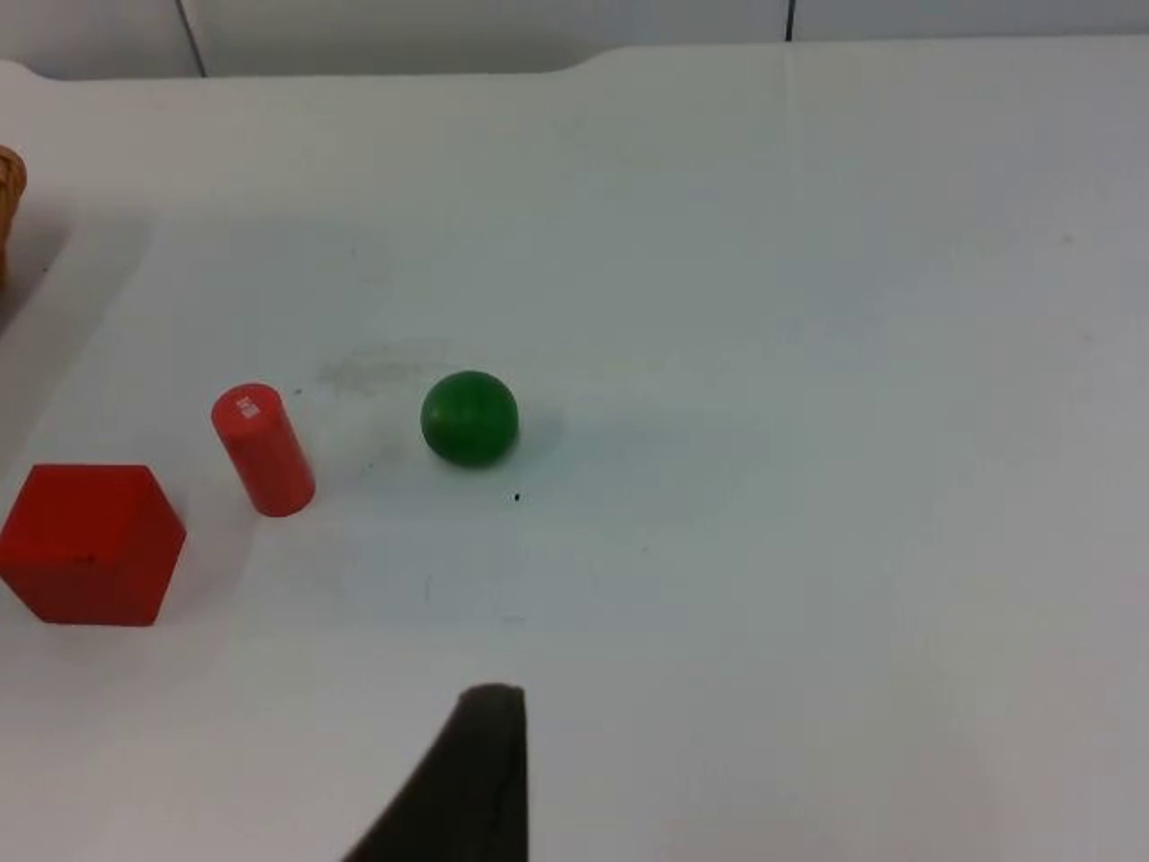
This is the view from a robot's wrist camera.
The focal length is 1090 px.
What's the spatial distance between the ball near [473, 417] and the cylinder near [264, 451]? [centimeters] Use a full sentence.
A string stretched from the ball near [473, 417] to the cylinder near [264, 451] would measure 8.9 centimeters.
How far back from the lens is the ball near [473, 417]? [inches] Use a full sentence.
Along the camera's viewing axis, the ball near [473, 417] is 19.0 inches out.
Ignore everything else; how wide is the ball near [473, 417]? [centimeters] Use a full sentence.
In reality, the ball near [473, 417] is 4.3 centimeters wide.
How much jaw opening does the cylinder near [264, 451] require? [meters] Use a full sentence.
The width across the cylinder near [264, 451] works out to 0.028 meters.
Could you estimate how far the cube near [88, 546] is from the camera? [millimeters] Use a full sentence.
The cube near [88, 546] appears at a camera distance of 427 millimeters.
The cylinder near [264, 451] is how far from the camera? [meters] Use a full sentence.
The cylinder near [264, 451] is at a depth of 0.459 meters.
